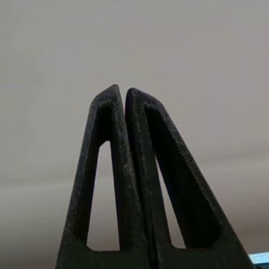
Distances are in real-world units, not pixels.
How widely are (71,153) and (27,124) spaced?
3.1cm

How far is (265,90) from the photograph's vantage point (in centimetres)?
27.6

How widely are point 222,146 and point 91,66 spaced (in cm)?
8.9

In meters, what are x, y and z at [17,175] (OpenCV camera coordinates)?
(-0.060, 0.021, 0.237)

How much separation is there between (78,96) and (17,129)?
3.9 cm

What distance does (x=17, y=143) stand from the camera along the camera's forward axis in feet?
0.81

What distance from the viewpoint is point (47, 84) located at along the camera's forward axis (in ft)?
0.88

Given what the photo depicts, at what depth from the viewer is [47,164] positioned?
0.792 feet

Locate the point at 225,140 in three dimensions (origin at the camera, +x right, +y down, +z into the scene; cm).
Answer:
(4.8, 0.3, 25.7)

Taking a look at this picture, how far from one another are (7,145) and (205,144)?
4.18 inches

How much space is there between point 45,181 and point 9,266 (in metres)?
0.05

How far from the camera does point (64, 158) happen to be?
24.4 cm

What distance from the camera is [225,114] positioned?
0.27 metres

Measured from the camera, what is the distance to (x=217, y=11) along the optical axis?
12.08 inches

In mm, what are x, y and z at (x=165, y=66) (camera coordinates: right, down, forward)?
(18, -40, 281)

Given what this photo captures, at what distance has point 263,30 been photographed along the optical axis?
0.30 metres

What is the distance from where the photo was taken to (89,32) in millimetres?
292
